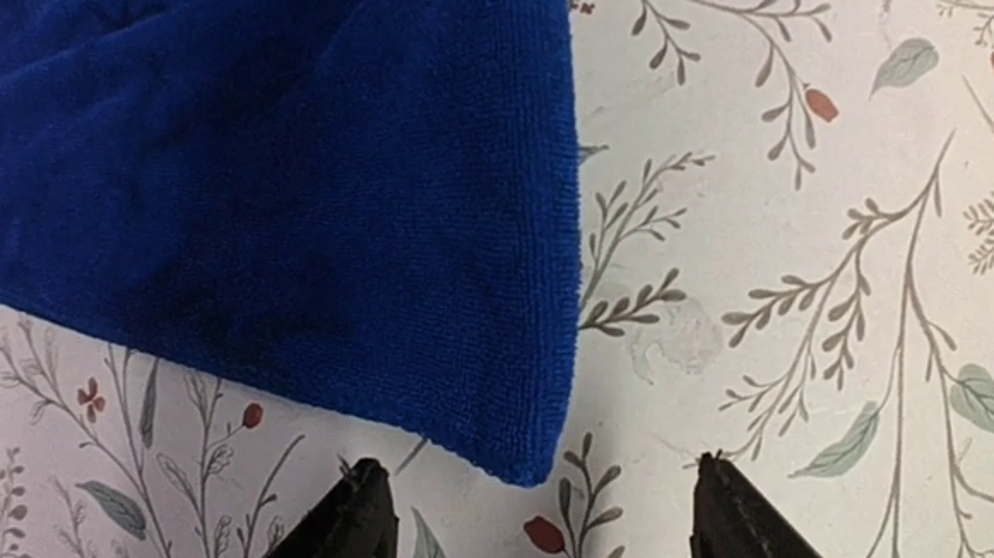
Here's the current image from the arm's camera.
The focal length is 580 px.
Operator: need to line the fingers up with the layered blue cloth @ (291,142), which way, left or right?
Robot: Left.
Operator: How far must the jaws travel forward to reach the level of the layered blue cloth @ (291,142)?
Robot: Around 7.3 centimetres.
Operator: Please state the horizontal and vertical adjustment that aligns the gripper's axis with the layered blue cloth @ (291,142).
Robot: Left by 6.7 centimetres and up by 3.7 centimetres.
